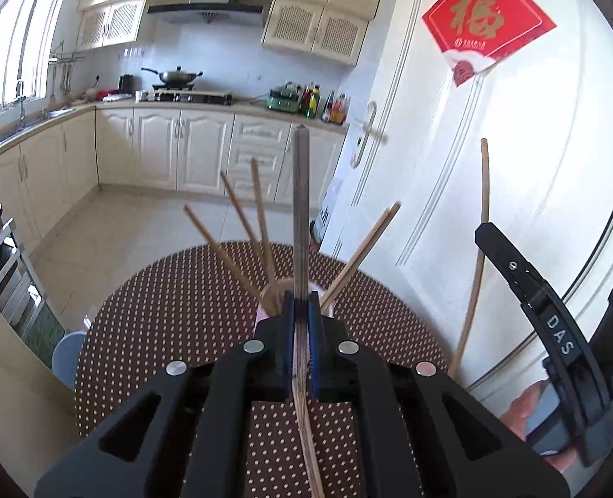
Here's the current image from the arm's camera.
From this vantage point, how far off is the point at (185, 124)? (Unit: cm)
~146.4 cm

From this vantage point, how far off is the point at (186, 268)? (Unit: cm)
~41.7 cm

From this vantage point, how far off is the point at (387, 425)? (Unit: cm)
~4.9 cm

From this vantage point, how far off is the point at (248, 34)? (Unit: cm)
~144.2 cm

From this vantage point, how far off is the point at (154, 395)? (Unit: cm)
~5.5 cm

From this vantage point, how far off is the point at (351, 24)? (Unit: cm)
~132.1 cm

